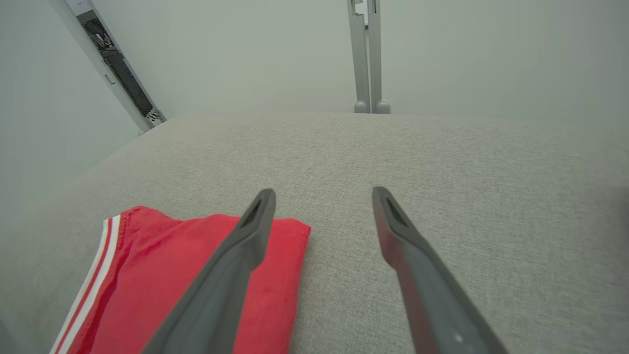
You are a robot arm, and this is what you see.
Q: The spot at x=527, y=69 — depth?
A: 53.2 centimetres
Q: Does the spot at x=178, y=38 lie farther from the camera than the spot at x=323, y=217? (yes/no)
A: yes
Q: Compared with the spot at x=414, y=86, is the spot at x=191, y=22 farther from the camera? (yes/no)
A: yes
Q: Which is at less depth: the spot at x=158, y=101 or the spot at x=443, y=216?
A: the spot at x=443, y=216
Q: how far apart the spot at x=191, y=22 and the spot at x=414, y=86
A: 75.3 centimetres
